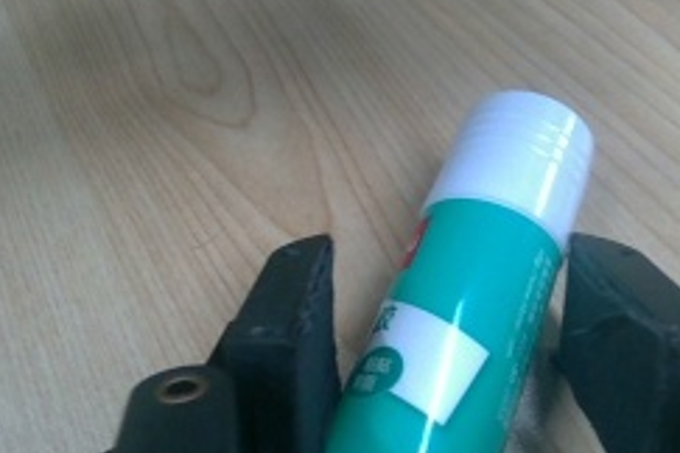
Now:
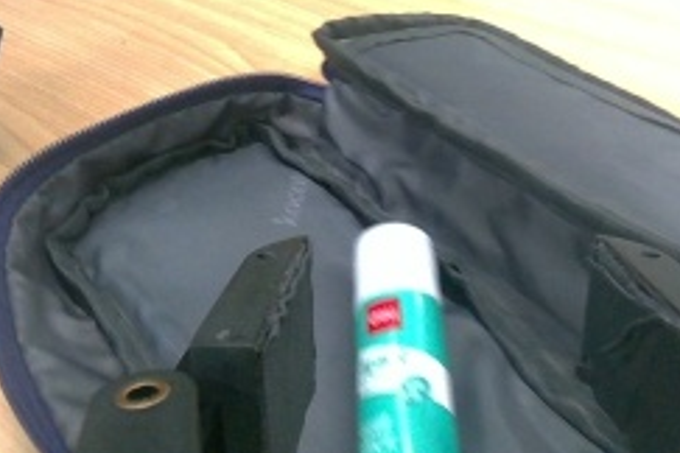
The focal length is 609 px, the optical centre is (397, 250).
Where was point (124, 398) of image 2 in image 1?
on the gripper
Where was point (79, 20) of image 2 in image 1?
out of view
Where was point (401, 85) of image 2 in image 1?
out of view
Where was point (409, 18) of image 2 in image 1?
out of view
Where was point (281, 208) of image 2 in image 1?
out of view
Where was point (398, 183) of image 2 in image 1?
out of view
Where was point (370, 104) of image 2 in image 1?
out of view
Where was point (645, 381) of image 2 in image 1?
on the gripper
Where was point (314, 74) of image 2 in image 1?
out of view
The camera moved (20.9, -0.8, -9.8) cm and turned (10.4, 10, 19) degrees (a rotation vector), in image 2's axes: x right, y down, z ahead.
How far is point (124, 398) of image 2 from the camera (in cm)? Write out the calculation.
In image 1: it moves with the camera, so can't triangulate
Estimated depth ≈ 6.7 cm
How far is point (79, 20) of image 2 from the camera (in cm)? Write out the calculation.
In image 1: out of view, so can't triangulate
Estimated depth ≈ 35.2 cm
